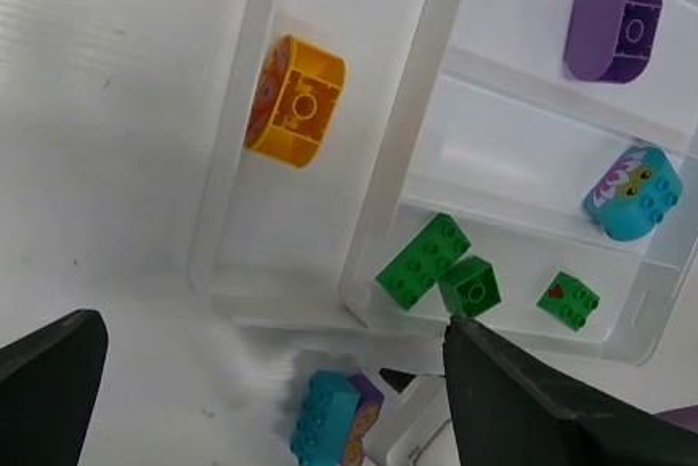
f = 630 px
Q: Which way do you tap the green brick located at 469,286, left or right in this view, to open the gap between it and the purple lego located at 615,21?
A: left
B: right
A: A
Q: To make space for a caption beside the green lego located at 437,249, away from the cyan lego located at 639,190, should the image be padded on the left or right edge?
A: right
B: left
A: B
Q: Would pulling the green brick located at 469,286 toward the purple lego located at 615,21 mean dragging it to the right in the image?
A: no
B: yes
A: B
Q: Cutting a strip off one side of this photo to lose the cyan lego located at 639,190 but keep the green lego located at 437,249, which side should I cut, right or left?
A: left
B: right
A: B
